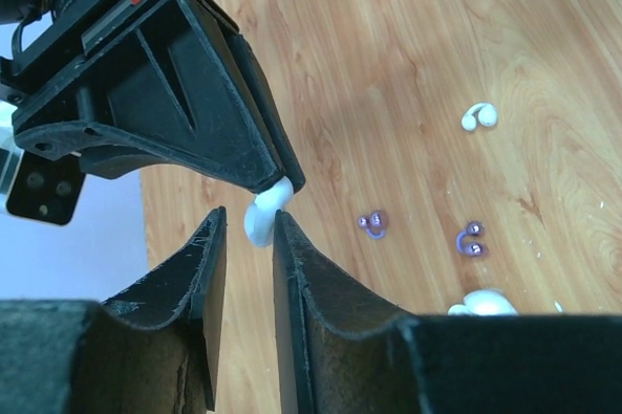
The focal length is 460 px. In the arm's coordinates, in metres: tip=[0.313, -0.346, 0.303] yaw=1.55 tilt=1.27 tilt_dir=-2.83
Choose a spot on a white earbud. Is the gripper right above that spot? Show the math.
White earbud: pixel (486, 110)
Where the gripper would land: (520, 254)
Error right in the image ~ -0.010 m
Error up in the image ~ 0.117 m
Image right, in the arm's axes = (cos(yaw), sin(yaw)) = (cos(1.55), sin(1.55)) = (0.021, 1.000)
Image up, in the arm's axes = (-sin(yaw), cos(yaw)) = (-1.000, 0.021)
Move = error right * image right + error up * image up = -0.010 * (0.021, 1.000) + 0.117 * (-1.000, 0.021) = (-0.117, -0.008) m
Target = tip + move = (0.313, -0.346) + (-0.117, -0.008) = (0.196, -0.354) m
Length of the move = sqrt((-0.117)**2 + (-0.008)**2) = 0.117 m
Lined up (within 0.02 m)? 0.117 >= 0.02, so no
